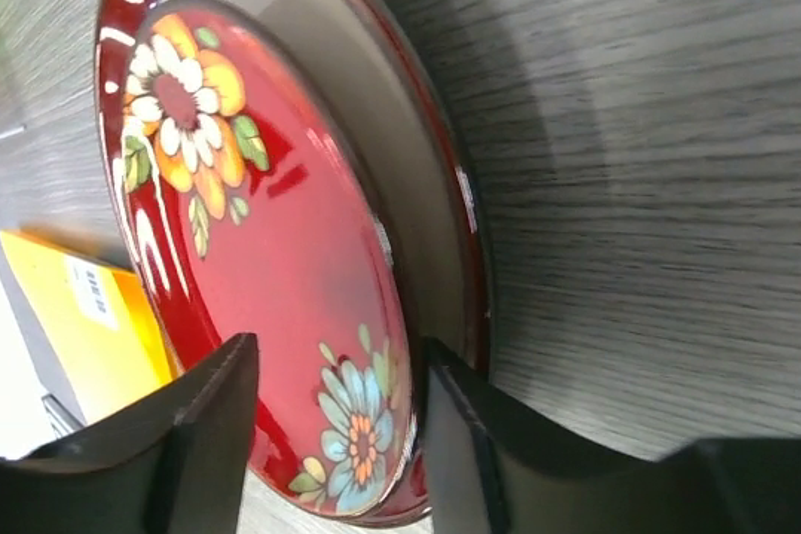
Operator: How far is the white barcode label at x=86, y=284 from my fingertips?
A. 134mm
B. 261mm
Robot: B. 261mm
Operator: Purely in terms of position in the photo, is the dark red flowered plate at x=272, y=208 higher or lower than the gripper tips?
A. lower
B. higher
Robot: B. higher
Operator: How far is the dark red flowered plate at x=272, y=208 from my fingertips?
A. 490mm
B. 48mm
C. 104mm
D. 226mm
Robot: B. 48mm
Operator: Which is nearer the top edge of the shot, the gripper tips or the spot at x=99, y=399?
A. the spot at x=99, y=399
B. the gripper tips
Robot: B. the gripper tips
